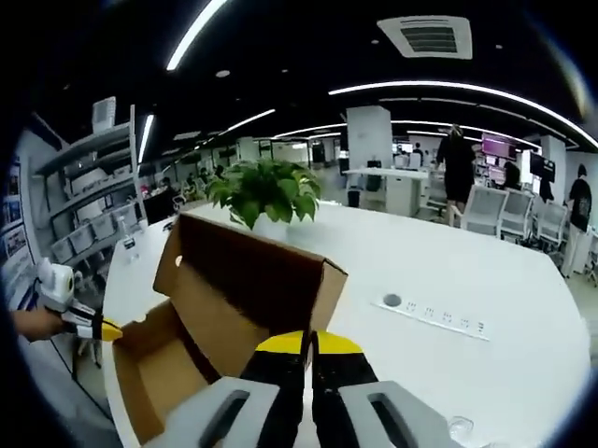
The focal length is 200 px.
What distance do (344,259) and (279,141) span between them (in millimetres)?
5893

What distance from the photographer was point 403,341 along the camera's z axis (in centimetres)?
28.1

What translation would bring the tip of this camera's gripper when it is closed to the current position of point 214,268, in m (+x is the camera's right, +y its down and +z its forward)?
(-0.135, -0.018, 0.112)

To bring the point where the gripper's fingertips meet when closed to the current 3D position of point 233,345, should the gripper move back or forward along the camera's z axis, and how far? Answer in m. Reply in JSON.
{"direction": "forward", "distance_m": 0.048}

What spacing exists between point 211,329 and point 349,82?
14.337 feet

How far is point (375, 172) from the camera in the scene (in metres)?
3.082

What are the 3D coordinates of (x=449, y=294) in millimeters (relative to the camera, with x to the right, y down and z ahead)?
(328, 126, 360)

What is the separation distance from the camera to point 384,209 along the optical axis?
369.2 centimetres

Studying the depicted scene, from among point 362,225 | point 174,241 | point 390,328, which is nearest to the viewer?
point 174,241

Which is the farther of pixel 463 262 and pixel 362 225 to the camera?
pixel 362 225

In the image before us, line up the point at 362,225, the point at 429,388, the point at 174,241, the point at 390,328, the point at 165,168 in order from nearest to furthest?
the point at 429,388, the point at 174,241, the point at 390,328, the point at 362,225, the point at 165,168

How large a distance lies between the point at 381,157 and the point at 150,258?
551.8 centimetres

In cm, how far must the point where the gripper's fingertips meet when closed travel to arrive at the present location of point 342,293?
30.7

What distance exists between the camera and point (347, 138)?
5258 millimetres

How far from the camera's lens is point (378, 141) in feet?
15.599

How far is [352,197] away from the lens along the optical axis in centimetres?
383.6

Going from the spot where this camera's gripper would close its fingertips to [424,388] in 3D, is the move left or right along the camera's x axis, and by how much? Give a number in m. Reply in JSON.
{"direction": "right", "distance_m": 0.158}

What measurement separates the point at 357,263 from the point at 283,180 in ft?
1.030

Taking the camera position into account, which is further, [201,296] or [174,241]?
[174,241]

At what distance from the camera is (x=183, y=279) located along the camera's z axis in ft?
0.907

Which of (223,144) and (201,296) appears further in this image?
(223,144)

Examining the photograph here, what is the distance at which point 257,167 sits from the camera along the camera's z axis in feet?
1.729

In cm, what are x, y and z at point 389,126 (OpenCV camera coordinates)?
(232.0, -325.3, 464.3)

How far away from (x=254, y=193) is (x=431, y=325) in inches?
21.43

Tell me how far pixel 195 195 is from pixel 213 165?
43.55 inches

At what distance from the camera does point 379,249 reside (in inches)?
23.19

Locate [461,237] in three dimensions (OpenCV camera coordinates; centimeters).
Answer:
(60.3, -1.0, 61.0)
